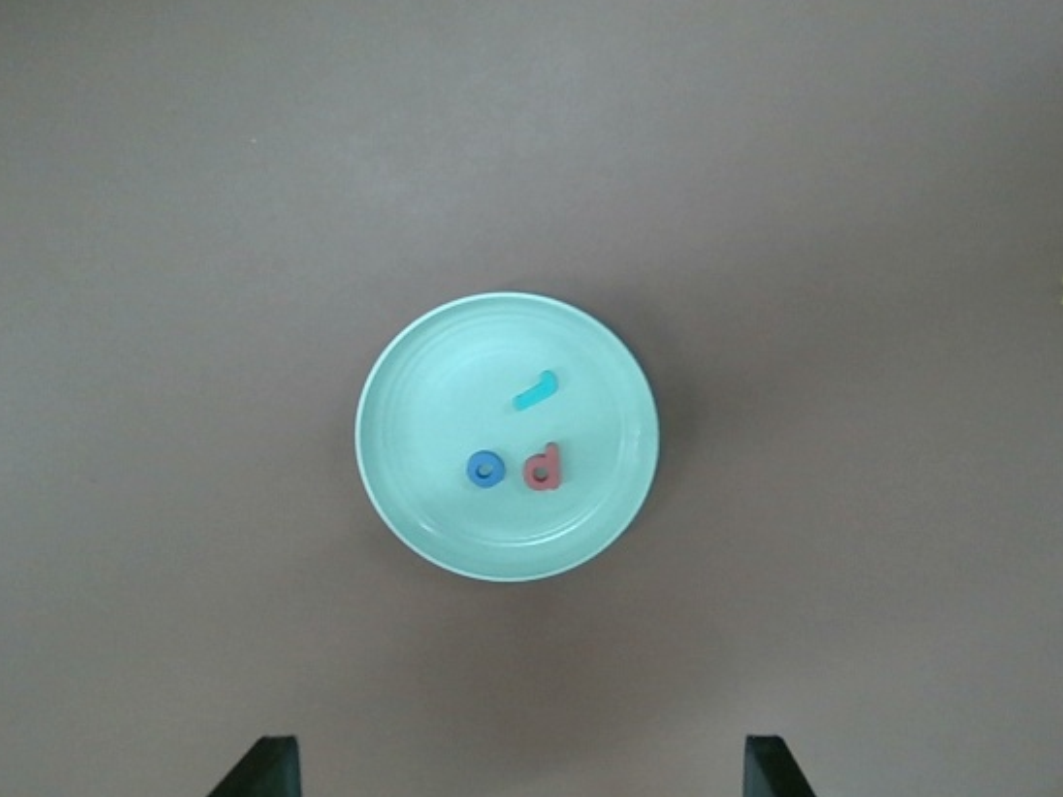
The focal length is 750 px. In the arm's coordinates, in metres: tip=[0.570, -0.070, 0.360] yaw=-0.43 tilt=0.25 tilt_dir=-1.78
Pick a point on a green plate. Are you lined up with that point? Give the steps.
Green plate: pixel (509, 381)
Going straight down, the gripper lands at: (524, 385)
Offset right in the image ≈ -0.010 m
Offset up in the image ≈ 0.003 m
Image right, in the arm's axes = (cos(yaw), sin(yaw)) = (cos(-0.43), sin(-0.43)) = (0.909, -0.417)
Image up, in the arm's axes = (-sin(yaw), cos(yaw)) = (0.417, 0.909)
Move = offset right * image right + offset up * image up = -0.010 * (0.909, -0.417) + 0.003 * (0.417, 0.909) = (-0.008, 0.007) m
New position = tip + move = (0.570, -0.070) + (-0.008, 0.007) = (0.562, -0.063) m
Distance to move = sqrt((-0.008)^2 + 0.007^2) = 0.011 m
Lined up (within 0.02 m)? 0.011 < 0.02, so yes
